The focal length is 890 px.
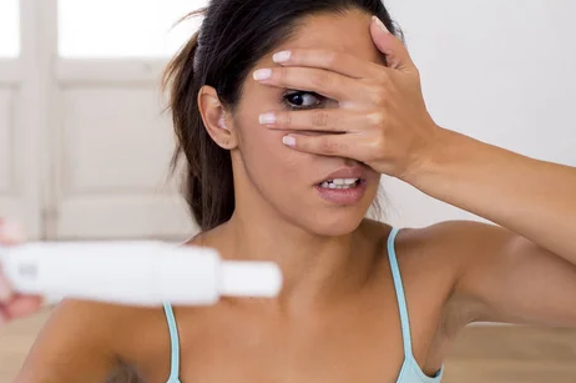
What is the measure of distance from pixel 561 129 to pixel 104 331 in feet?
8.23

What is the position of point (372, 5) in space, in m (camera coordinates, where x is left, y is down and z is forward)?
(-0.10, -0.23, 1.10)

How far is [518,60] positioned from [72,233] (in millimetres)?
1849

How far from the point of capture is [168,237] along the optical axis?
3.62 m

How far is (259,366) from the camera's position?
1.09 metres

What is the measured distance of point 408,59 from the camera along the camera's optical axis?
39.3 inches

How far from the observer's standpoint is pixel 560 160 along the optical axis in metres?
3.16

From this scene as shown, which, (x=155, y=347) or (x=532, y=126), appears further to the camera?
(x=532, y=126)

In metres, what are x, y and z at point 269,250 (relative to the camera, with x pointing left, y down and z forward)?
(0.02, 0.07, 1.13)

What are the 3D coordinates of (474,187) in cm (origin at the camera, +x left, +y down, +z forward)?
(-20, 0, 95)

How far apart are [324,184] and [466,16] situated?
91.2 inches

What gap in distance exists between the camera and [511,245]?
42.6 inches

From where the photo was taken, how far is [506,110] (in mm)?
3191

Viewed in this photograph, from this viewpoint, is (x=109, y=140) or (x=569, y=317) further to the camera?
(x=109, y=140)

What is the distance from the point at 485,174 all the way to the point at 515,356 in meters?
2.11

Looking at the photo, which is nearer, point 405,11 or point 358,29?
point 358,29

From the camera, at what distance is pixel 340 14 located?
105 centimetres

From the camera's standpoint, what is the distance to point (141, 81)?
11.7 feet

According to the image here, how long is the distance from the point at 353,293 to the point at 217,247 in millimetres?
186

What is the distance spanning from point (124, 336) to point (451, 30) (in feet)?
7.92

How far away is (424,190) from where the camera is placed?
3.13 feet
